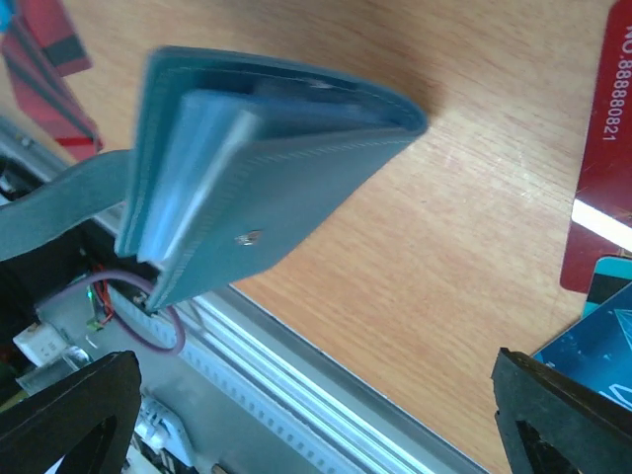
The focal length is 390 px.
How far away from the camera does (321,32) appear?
127 mm

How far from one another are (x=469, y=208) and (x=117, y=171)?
11.0 centimetres

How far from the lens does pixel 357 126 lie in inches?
4.20

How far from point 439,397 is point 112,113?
24.2 cm

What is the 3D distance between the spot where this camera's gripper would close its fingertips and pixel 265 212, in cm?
4.8

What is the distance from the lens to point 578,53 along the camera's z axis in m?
0.094

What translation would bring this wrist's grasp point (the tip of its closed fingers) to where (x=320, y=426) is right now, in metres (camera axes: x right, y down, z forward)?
(0.005, 0.116, 0.206)

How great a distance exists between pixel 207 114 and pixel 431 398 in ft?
0.607

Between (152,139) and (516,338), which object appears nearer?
(152,139)

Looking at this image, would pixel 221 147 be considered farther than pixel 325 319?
No

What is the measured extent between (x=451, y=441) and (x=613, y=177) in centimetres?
17.6

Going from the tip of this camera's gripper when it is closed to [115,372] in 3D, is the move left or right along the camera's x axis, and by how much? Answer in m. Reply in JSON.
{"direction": "left", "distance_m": 0.044}

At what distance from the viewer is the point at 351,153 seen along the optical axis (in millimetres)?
107

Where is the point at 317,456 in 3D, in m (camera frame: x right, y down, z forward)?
(0.004, 0.193, 0.334)

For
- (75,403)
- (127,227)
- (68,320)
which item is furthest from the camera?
(68,320)

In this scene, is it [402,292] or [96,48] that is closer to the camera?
[402,292]

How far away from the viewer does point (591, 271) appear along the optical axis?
0.394ft

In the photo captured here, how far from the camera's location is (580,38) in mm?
92

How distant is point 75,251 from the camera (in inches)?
13.02

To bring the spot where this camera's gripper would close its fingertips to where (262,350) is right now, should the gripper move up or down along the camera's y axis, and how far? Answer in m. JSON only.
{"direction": "down", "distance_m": 0.051}

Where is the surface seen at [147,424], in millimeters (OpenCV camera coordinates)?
(-233, 268, 542)

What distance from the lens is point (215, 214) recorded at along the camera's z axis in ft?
0.330

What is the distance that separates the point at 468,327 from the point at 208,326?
8.57 inches

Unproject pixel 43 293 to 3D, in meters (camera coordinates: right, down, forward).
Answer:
(-0.224, 0.050, 0.320)

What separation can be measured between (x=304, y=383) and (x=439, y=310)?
14.7 cm

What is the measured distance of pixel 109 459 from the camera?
8.2cm

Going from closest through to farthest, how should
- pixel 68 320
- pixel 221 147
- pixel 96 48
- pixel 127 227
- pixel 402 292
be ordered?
1. pixel 221 147
2. pixel 127 227
3. pixel 402 292
4. pixel 96 48
5. pixel 68 320
